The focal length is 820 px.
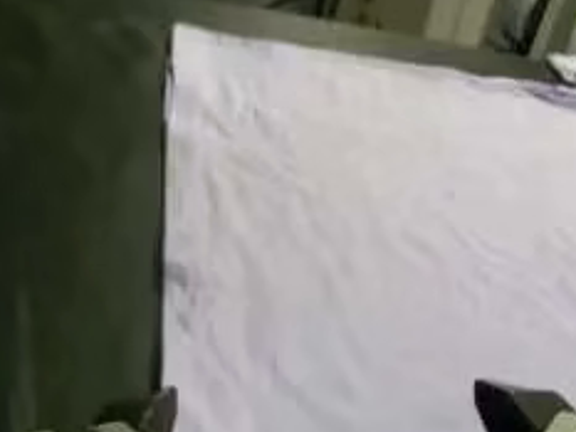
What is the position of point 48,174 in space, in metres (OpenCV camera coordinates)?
(-0.125, -0.022, 0.426)

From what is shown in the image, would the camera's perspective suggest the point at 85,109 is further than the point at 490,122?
No

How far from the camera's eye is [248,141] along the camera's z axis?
0.49 m

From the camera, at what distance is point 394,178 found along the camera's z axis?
1.602ft

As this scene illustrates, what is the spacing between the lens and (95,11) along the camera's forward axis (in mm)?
603

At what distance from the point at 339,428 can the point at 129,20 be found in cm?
38.9

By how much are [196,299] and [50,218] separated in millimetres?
87

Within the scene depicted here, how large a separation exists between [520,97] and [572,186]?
0.12 m

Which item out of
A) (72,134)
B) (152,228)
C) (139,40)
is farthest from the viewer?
(139,40)

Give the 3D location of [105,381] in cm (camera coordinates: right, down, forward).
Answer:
(-7.2, 6.5, 31.9)

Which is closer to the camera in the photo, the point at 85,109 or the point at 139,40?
the point at 85,109

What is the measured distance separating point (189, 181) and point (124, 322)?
0.11m

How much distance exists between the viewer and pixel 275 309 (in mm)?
372

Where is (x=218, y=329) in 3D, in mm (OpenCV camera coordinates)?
(-30, 49, 355)

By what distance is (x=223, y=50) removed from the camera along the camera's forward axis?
1.922 ft

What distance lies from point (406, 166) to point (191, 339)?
214mm

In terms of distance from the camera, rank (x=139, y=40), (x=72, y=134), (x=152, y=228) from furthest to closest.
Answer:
(x=139, y=40), (x=72, y=134), (x=152, y=228)

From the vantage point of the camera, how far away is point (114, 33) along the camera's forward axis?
579 mm

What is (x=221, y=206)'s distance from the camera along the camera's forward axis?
16.94 inches

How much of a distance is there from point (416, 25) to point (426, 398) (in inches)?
47.75

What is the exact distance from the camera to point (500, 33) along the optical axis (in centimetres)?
308.2

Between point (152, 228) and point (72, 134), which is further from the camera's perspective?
point (72, 134)

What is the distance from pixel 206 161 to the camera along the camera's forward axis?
46.2 cm
